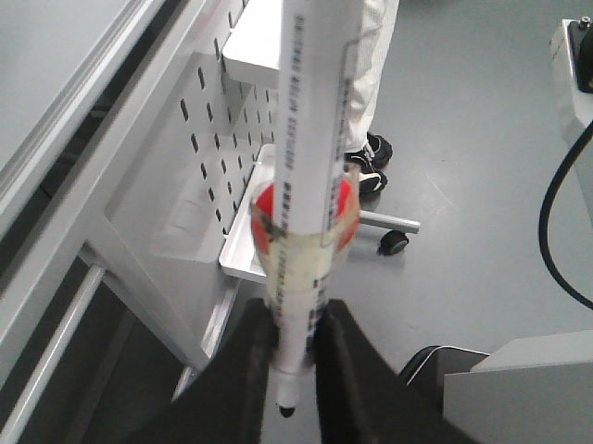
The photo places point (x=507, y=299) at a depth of 102.9 cm.
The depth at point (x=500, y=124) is 132.3 cm.
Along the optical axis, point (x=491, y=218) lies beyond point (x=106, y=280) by 83.3 cm.
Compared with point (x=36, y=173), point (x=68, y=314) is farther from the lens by 6.2 cm.
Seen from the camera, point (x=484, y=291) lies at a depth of 104.0 cm.
